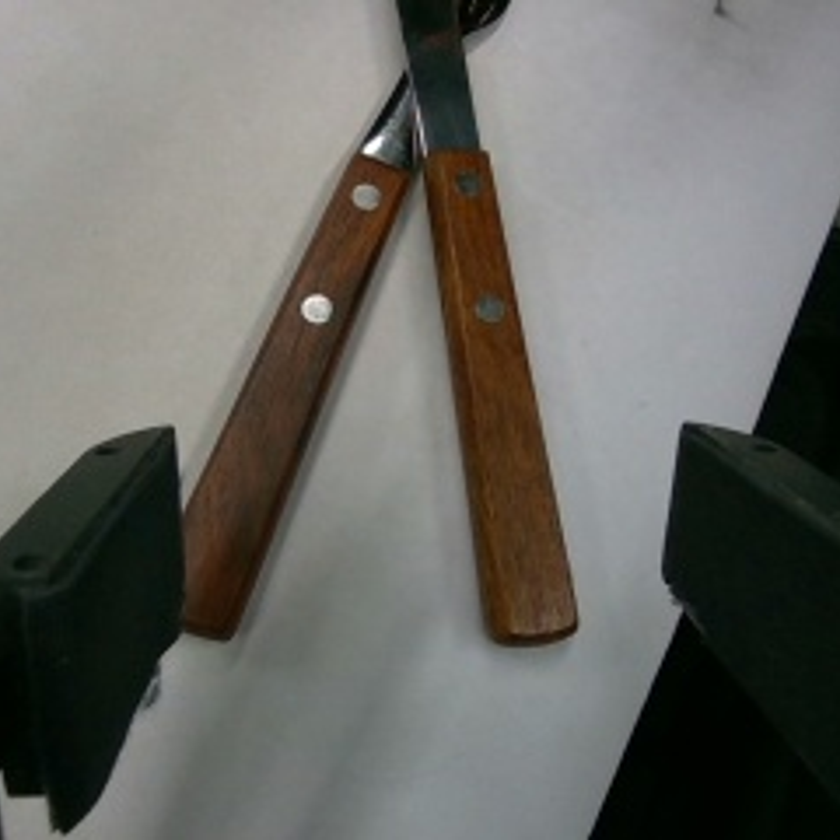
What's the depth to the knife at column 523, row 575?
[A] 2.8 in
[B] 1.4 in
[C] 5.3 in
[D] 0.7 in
[C]
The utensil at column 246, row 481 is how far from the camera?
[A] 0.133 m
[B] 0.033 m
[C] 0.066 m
[A]
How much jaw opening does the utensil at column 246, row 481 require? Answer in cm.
1.4 cm
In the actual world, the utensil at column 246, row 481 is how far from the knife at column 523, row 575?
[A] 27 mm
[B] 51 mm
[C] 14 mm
[B]
